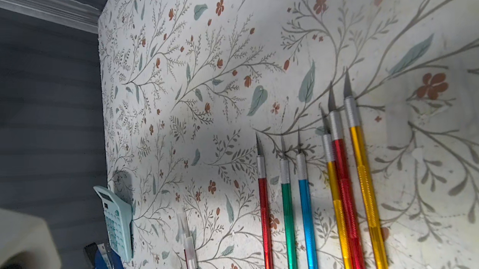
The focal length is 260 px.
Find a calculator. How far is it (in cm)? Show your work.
Pixel: (115, 221)
Edges: (110, 190), (130, 260)
Size in pixels = √((130 - 110)² + (260 - 190)²) = 73 px
Actual size ≈ 14.1 cm
Distance from the camera = focal length × actual size / size in pixels = 260 × 14.1 / 73 = 50.2 cm
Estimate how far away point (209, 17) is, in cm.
31.7
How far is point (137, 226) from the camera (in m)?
0.505
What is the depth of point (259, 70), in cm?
25.8
